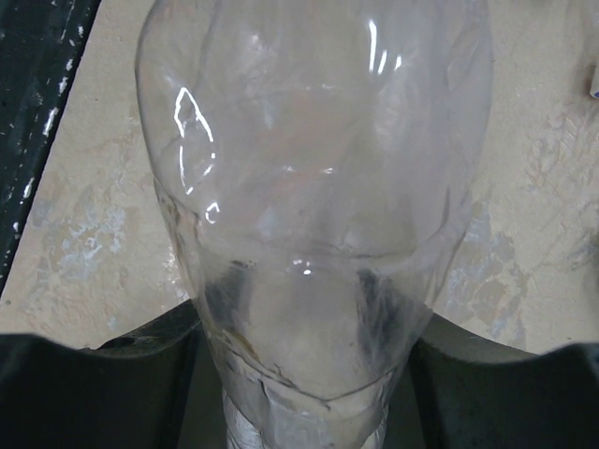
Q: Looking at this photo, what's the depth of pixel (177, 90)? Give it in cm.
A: around 22.7 cm
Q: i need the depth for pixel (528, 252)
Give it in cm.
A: around 24.1 cm
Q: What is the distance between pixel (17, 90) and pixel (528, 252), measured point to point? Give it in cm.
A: around 33.6 cm
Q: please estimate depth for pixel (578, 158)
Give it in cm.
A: around 23.7 cm
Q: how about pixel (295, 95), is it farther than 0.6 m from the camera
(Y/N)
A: N
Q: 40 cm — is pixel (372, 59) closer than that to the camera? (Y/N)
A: Y
